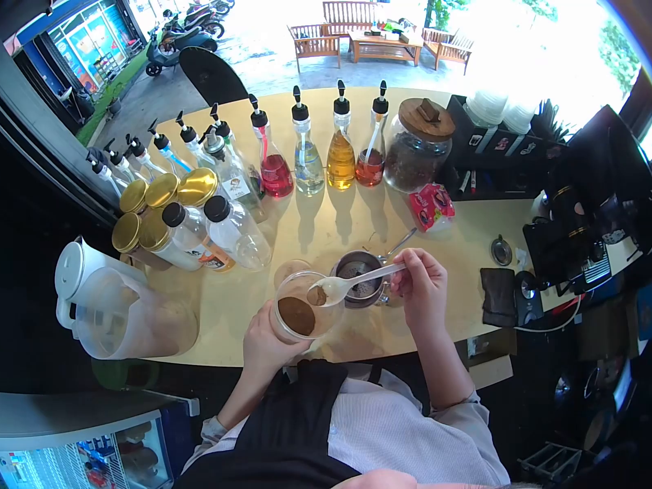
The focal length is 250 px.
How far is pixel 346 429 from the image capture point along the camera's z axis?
0.23 m

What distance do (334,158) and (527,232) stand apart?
60.0 centimetres

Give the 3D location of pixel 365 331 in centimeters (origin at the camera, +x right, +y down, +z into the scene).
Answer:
(8.5, 18.1, 49.8)

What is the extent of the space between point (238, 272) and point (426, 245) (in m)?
0.45

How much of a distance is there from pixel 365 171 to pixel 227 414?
0.59 metres

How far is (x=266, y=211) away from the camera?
60.3cm

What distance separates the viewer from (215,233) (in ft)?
1.39

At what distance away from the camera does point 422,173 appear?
0.54 metres

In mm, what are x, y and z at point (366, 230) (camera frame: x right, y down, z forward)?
(94, -33, 580)

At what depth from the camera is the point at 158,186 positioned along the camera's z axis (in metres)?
0.45

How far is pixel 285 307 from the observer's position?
475mm

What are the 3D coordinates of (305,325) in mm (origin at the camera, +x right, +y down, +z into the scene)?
(-38, 151, 452)

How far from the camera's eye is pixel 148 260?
21.32 inches

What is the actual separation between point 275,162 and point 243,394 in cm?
46.8

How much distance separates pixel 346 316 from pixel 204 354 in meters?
0.33

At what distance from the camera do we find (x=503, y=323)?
1.609ft

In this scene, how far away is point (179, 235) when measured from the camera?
1.420ft
